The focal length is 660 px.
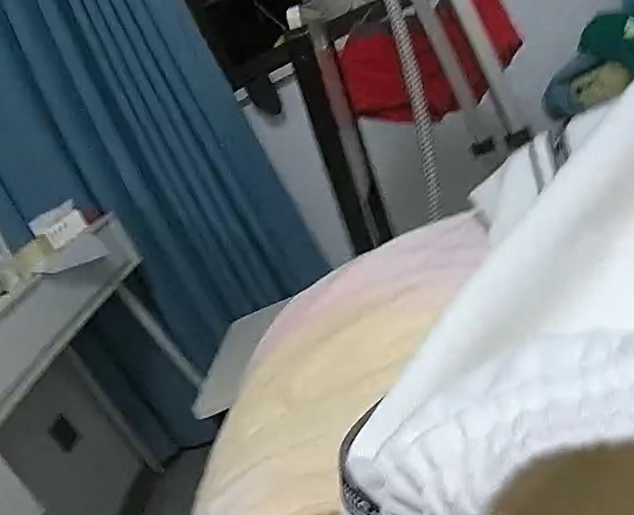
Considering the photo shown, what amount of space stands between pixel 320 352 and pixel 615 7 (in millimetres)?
1514

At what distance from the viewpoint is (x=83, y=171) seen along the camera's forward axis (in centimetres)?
182.9

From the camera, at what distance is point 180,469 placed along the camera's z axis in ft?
6.450

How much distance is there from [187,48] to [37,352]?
0.883 meters

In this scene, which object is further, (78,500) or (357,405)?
(78,500)

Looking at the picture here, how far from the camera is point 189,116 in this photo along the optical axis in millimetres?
1757

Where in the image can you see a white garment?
(632, 263)

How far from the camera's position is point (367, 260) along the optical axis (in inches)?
23.26

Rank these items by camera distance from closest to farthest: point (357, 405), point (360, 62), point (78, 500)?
point (357, 405)
point (360, 62)
point (78, 500)

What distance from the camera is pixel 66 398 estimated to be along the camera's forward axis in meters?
1.846

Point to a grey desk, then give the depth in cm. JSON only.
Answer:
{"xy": [19, 333], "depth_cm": 125.7}

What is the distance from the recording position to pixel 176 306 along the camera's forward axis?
6.294 ft

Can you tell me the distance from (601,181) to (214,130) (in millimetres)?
1529

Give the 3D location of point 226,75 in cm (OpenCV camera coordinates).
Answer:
(-27.1, -51.7, 180.5)

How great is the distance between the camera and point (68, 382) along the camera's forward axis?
6.180 feet

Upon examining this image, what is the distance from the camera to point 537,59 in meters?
1.641

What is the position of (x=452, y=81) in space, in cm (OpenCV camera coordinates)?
(26.0, -36.7, 129.2)

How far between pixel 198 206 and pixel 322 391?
142.1cm
